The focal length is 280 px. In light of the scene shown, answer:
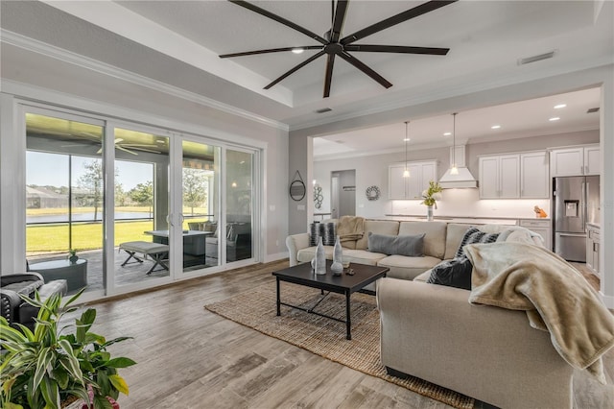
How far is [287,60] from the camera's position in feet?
12.3

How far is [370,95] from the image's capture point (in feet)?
13.9

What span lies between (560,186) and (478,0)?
5.10 m

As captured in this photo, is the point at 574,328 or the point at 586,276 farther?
the point at 586,276

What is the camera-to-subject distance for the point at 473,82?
383 cm

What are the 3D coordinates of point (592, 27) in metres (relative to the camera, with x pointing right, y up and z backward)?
(2.76, 1.71, -2.72)

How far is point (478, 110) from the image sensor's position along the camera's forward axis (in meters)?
5.11

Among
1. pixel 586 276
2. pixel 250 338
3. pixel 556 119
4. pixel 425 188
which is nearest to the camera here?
pixel 250 338

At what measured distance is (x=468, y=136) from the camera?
6.89 metres

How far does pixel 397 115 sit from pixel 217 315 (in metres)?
3.93

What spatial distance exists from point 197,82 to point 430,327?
3.82 meters

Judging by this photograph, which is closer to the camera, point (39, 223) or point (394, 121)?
point (39, 223)

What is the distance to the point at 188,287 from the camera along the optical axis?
13.5 ft

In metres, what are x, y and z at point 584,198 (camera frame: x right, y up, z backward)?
(5.47, 0.12, -5.55)

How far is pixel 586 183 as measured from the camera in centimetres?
554

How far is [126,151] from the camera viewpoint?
13.0ft

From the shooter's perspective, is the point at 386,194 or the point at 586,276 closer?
the point at 586,276

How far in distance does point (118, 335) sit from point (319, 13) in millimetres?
3650

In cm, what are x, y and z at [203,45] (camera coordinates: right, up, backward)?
(-124, 190, -338)

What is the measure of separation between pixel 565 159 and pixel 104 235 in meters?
8.44

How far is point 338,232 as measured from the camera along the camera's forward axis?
15.4ft

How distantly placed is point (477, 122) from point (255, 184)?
472 centimetres

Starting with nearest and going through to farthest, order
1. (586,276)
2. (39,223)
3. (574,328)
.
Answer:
(574,328) → (39,223) → (586,276)
